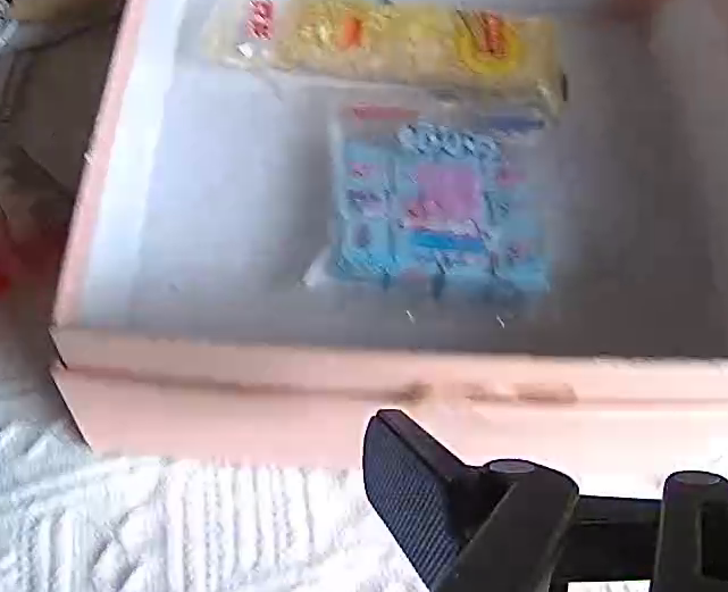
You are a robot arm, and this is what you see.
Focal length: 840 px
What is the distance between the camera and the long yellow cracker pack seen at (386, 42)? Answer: approx. 11.5in
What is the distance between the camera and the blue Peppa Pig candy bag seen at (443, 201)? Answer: approx. 10.5in
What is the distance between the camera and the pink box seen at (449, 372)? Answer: approx. 6.9in
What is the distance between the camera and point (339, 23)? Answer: approx. 11.7in
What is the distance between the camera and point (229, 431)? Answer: approx. 8.1in
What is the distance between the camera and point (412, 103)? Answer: approx. 11.3in
